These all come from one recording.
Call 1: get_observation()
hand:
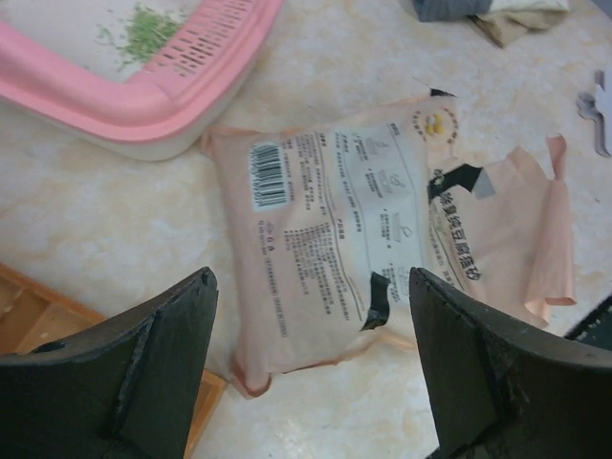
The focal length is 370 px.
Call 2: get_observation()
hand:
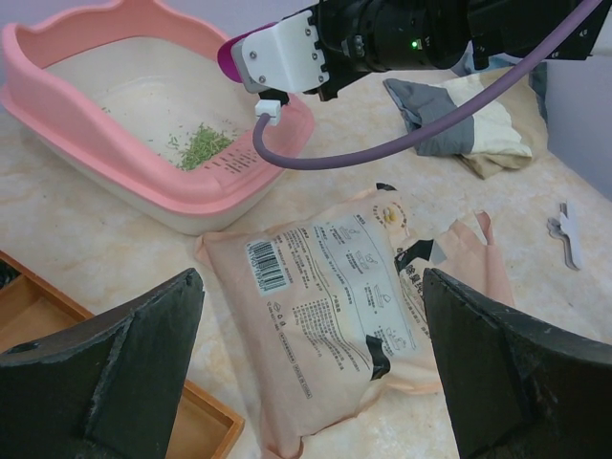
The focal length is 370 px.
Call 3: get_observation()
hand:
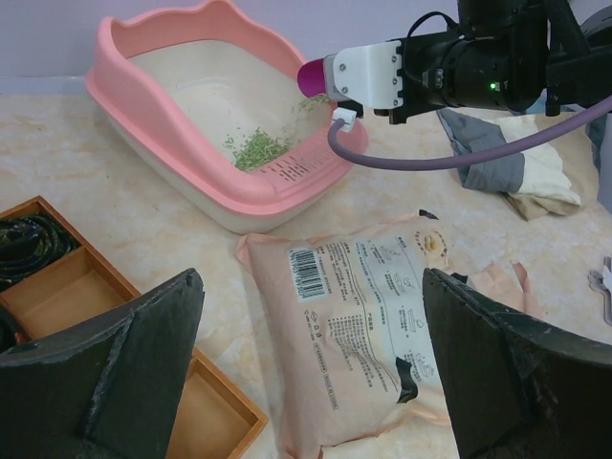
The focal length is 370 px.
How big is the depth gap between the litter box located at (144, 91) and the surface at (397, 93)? Relative to the surface at (397, 93), the litter box located at (144, 91) is further back by 62 mm.
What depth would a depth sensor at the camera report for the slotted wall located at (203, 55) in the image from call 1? The slotted wall located at (203, 55) in the image from call 1 appears at a camera distance of 332 mm.
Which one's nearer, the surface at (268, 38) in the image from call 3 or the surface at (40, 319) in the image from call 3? Of the surface at (268, 38) in the image from call 3 and the surface at (40, 319) in the image from call 3, the one in front from the camera's view is the surface at (40, 319) in the image from call 3.
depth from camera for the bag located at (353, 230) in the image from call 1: The camera sees the bag located at (353, 230) in the image from call 1 at a depth of 316 mm.
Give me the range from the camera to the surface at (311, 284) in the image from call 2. The camera depth at the surface at (311, 284) in the image from call 2 is 386 mm.
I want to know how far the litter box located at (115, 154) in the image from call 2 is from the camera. The estimated depth of the litter box located at (115, 154) in the image from call 2 from the camera is 397 mm.
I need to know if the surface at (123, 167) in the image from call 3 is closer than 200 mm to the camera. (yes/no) no
